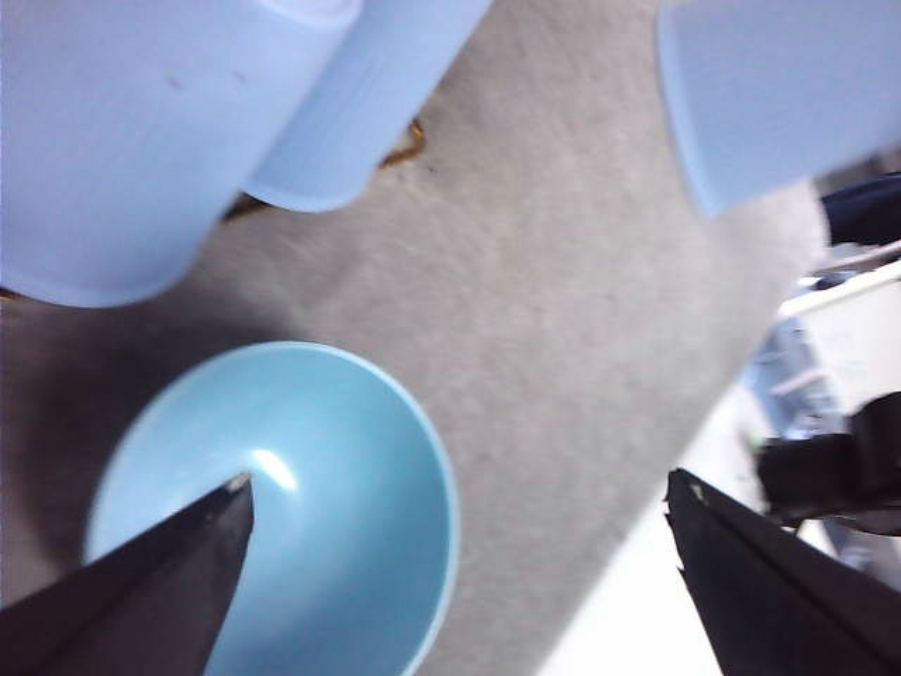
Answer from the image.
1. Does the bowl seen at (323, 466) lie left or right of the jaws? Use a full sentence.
Relative to the end effector, the bowl seen at (323, 466) falls on the left.
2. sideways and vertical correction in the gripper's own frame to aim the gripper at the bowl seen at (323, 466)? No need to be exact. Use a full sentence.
The alignment correction needed for the bowl seen at (323, 466) in the gripper frame is 0.06 meters left and 0.07 meters down.
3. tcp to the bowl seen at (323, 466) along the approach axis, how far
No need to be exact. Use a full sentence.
The forward offset of the bowl seen at (323, 466) from the gripper's fingertips along the gripper's axis is 0.11 meters.
